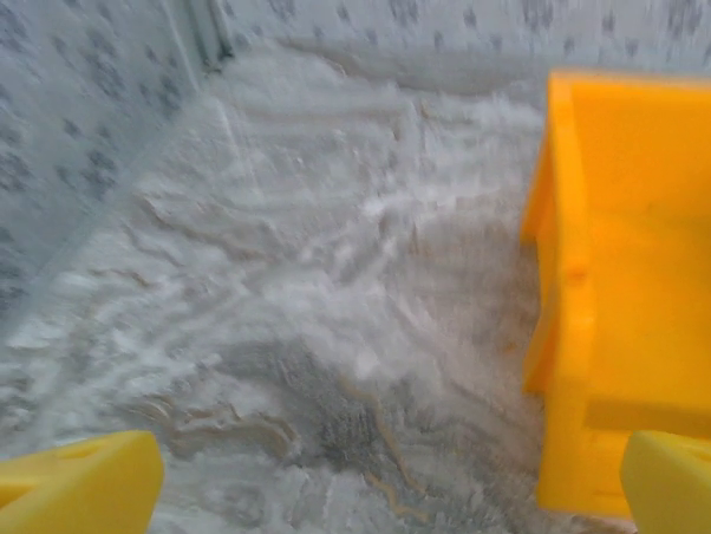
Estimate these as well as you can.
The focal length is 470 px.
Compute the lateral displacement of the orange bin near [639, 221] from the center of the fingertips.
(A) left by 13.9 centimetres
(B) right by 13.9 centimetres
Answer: (B)
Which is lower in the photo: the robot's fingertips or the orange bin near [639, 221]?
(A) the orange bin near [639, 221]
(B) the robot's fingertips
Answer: (B)
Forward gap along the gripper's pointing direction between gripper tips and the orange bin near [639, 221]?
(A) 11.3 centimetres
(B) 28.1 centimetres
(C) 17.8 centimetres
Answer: (C)
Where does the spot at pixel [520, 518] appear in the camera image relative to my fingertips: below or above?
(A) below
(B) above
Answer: (A)
